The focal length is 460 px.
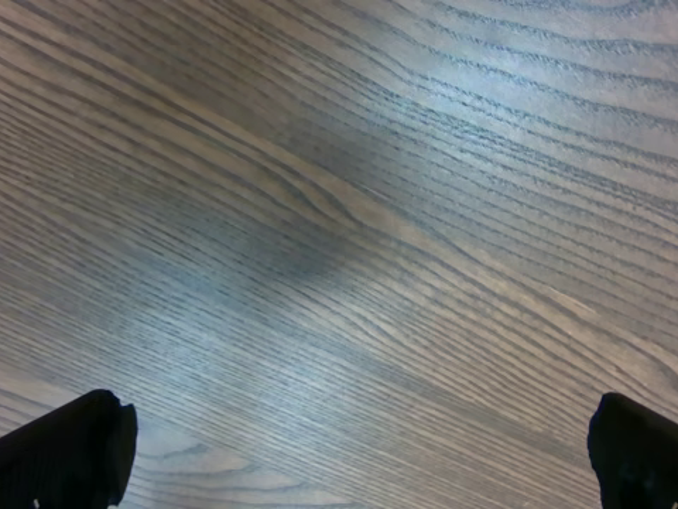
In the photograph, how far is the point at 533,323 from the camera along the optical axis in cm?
22.2

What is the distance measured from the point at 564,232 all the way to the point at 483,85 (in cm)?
7.6

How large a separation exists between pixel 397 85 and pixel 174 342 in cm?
15.6

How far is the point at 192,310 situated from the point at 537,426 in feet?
0.625

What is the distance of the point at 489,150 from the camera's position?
0.192 meters

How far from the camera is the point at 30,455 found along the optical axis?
68 mm

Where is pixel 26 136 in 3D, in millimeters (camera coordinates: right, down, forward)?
(-127, -48, 187)

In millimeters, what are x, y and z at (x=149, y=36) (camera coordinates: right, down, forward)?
(-72, -83, 174)

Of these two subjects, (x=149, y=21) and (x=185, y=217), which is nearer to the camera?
(x=149, y=21)

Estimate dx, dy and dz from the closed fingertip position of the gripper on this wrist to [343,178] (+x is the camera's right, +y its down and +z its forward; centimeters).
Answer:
(0.2, -6.6, 10.0)

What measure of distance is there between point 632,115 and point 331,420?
200 mm

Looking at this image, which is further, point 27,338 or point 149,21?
point 27,338

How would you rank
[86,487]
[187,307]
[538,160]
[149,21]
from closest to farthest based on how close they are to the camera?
[86,487] < [149,21] < [538,160] < [187,307]

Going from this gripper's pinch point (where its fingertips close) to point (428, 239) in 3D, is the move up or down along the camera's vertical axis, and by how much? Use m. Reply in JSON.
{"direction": "up", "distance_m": 0.041}

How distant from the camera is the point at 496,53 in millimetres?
178

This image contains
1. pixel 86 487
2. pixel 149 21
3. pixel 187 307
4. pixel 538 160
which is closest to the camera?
pixel 86 487

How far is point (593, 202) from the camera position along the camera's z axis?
200 mm

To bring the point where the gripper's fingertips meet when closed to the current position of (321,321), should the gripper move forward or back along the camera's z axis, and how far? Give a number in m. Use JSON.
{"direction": "forward", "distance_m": 0.124}

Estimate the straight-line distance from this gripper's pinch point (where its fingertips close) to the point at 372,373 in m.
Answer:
0.139

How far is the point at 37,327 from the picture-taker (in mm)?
218

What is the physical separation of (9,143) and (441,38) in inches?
7.02

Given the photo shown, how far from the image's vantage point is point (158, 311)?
0.216 metres

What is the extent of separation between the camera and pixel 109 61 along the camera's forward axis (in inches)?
6.97

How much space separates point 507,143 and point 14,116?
200 mm

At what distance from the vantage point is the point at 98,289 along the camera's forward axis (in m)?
0.211

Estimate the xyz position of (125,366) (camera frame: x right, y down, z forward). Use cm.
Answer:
(-10.5, 5.5, 22.7)

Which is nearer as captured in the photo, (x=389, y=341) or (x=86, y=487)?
(x=86, y=487)
